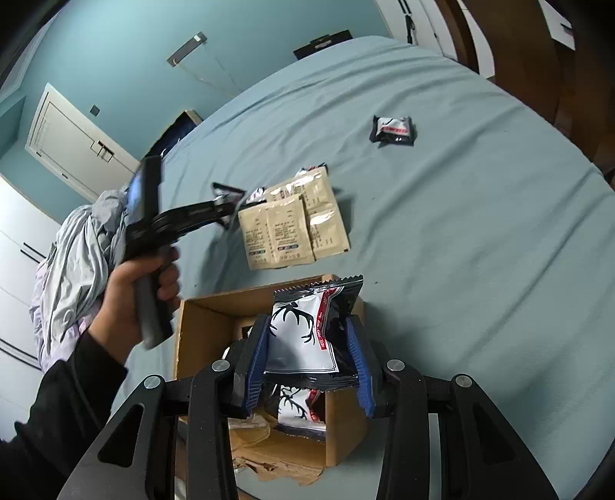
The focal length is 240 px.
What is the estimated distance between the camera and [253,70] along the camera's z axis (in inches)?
50.00

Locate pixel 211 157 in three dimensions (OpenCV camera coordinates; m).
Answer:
(-0.249, -0.270, 0.539)

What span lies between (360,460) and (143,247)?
0.28 m

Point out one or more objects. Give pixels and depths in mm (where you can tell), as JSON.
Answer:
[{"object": "lone dark packet", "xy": [394, 131], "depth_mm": 254}, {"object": "crumpled grey cloth", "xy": [73, 250]}, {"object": "open brown cardboard box", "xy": [200, 331], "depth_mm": 234}]

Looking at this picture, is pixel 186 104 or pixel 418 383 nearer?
pixel 418 383

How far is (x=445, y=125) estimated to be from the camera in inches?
9.43

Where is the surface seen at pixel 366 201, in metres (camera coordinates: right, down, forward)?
(0.066, -0.067, 0.253)

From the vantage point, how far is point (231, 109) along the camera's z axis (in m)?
0.70

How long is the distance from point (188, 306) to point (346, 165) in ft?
0.85

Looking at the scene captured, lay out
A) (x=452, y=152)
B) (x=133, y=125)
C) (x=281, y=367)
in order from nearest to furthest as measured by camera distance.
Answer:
(x=281, y=367), (x=452, y=152), (x=133, y=125)

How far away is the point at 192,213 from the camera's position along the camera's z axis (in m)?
0.23

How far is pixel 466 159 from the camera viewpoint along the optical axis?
0.681 feet

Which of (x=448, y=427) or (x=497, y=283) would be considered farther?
(x=497, y=283)

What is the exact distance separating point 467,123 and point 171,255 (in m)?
0.41

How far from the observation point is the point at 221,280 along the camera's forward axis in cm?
31.8

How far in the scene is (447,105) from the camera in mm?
251

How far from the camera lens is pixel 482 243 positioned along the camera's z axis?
0.17 metres

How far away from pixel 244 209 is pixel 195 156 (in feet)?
1.63
